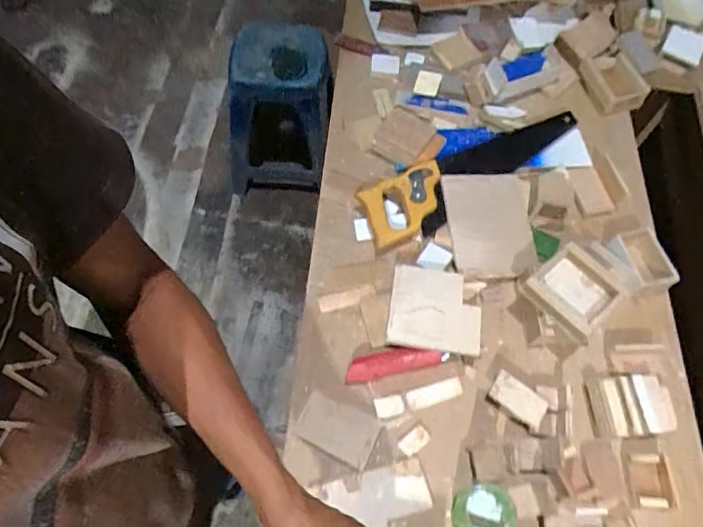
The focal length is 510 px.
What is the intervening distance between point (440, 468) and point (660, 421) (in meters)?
0.279

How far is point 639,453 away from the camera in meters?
0.634

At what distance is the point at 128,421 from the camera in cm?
35.0

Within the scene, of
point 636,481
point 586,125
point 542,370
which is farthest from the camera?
point 586,125

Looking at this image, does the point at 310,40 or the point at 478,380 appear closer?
the point at 478,380

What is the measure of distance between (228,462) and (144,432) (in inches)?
4.29

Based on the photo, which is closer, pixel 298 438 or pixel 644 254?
pixel 298 438

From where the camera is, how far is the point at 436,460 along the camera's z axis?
636 mm

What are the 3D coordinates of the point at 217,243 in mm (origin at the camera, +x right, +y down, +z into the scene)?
(-424, -63, 1625)

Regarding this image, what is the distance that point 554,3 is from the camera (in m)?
0.868

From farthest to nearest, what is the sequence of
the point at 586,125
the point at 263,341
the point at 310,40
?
the point at 263,341
the point at 310,40
the point at 586,125

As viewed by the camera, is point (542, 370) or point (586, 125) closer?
point (542, 370)

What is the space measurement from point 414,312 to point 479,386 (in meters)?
0.135

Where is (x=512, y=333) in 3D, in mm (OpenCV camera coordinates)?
(229, 100, 733)

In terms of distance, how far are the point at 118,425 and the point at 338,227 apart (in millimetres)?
502

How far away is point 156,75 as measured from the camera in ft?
6.238

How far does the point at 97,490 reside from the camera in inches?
13.09

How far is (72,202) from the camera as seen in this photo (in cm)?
32.7

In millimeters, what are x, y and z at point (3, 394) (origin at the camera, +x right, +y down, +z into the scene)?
(-162, 61, 239)

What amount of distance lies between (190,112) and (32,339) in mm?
1726

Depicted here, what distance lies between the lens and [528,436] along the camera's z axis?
637 millimetres

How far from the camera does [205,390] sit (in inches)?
17.79

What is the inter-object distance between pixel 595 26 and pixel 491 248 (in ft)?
1.511
